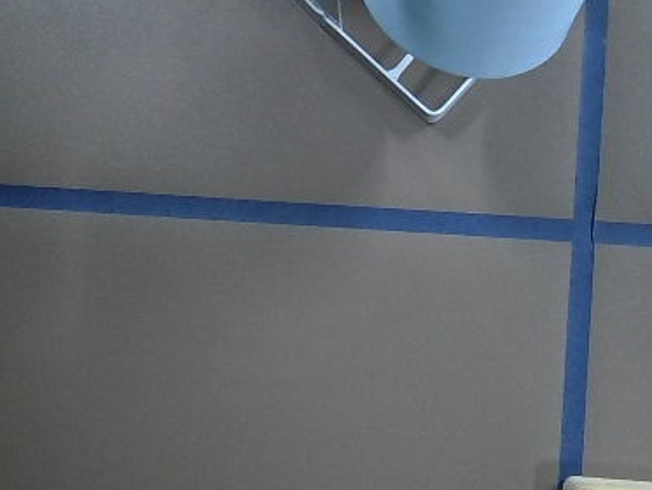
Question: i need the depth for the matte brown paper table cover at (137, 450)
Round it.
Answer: ~14 inches

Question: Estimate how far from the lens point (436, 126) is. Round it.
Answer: ~14 inches

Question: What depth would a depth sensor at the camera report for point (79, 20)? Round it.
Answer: ~15 inches

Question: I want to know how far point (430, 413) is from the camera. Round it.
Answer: ~14 inches

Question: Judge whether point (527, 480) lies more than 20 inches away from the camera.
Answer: No

